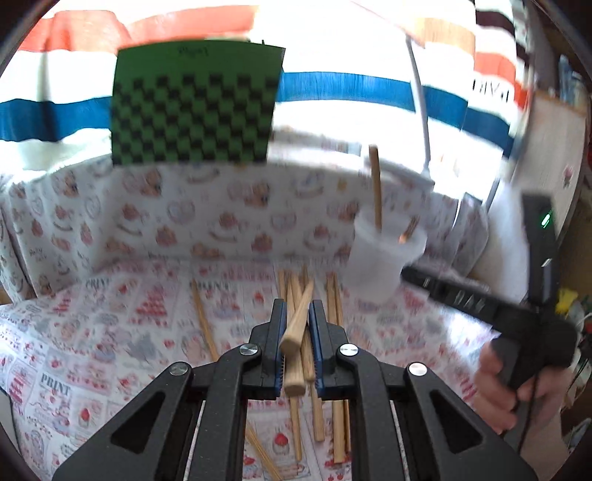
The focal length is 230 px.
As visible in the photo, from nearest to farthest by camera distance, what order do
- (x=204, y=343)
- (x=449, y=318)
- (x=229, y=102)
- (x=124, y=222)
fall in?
(x=229, y=102) → (x=204, y=343) → (x=124, y=222) → (x=449, y=318)

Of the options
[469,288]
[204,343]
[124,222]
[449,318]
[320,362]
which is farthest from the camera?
[449,318]

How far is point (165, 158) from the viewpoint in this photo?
19.2 centimetres

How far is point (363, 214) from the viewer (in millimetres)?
282

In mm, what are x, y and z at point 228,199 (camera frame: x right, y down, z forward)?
(-80, -58, 261)

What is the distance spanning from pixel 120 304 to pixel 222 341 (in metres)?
0.135

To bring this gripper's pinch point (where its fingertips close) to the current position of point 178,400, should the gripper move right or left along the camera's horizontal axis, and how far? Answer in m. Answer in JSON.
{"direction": "left", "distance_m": 0.032}

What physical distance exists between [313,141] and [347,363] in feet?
1.171

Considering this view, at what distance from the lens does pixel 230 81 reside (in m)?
0.163

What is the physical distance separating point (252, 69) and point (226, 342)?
26.5cm

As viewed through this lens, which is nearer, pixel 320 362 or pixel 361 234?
pixel 320 362

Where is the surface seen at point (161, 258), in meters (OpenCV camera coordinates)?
(-0.186, 0.016, 0.278)

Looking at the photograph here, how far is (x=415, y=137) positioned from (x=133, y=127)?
1.364 ft

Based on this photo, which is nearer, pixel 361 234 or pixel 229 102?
pixel 229 102

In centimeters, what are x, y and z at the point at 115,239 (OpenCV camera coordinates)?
(-24.3, -1.0, 23.9)

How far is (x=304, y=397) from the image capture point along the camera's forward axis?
0.170 metres

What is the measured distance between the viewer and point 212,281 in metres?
0.273

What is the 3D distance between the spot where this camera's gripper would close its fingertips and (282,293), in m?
0.152

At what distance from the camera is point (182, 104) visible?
6.46 inches

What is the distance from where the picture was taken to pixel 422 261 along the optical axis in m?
0.406

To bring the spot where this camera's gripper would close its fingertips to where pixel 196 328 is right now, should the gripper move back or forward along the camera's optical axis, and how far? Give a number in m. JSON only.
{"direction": "forward", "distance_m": 0.080}

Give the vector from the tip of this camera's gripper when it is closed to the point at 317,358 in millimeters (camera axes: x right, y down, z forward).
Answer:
(8, 5, -57)

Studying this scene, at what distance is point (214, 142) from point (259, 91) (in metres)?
0.067

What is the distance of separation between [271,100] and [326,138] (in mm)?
192

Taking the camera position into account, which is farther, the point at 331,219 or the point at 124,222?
the point at 331,219

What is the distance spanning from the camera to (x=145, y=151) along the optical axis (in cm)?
18.0

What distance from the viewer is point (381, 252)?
0.794 feet
